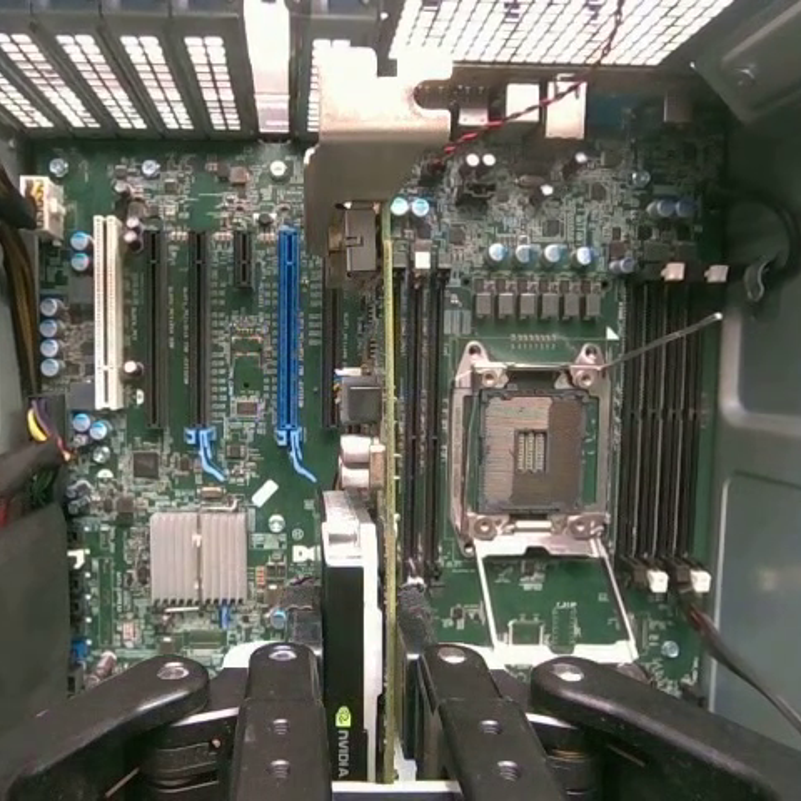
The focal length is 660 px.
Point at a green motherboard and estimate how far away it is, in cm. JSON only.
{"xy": [201, 419], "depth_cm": 30.4}
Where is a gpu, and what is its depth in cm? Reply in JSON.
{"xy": [351, 619], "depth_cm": 12.6}
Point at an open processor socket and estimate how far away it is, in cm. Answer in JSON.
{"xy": [529, 443], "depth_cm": 31.2}
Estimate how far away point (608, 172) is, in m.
0.307
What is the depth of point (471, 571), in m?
0.316
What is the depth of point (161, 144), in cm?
30.0
